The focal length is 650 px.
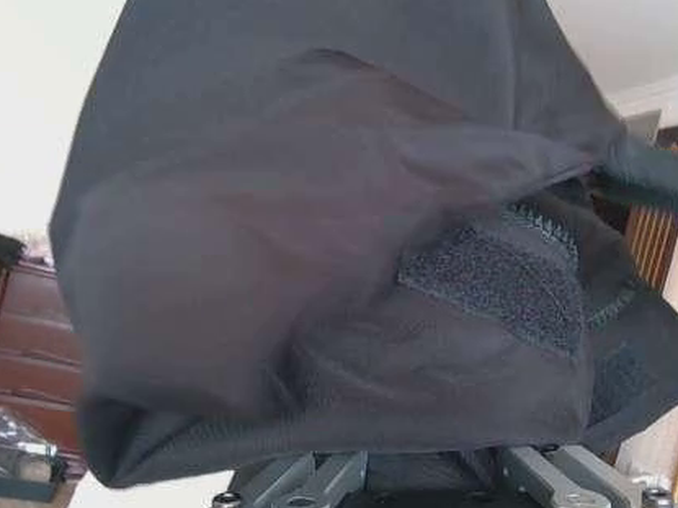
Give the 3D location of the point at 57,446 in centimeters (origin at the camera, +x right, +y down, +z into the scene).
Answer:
(-122.4, 84.6, 285.8)

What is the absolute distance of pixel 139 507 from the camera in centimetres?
127.1

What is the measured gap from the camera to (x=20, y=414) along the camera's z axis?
111.17 inches

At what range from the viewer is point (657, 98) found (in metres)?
3.184

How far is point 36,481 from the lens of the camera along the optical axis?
258.5 cm

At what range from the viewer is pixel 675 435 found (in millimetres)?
2487

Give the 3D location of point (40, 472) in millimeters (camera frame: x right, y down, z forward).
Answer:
(-1218, 897, 2668)

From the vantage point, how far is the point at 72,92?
3.264m

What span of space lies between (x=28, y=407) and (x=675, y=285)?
2.865m

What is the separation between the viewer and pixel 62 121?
3256 millimetres

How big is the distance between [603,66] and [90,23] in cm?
253.5

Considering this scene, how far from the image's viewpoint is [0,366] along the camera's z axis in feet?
9.201

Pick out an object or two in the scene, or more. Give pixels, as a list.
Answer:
- fabric [352, 218]

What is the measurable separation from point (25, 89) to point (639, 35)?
112.16 inches
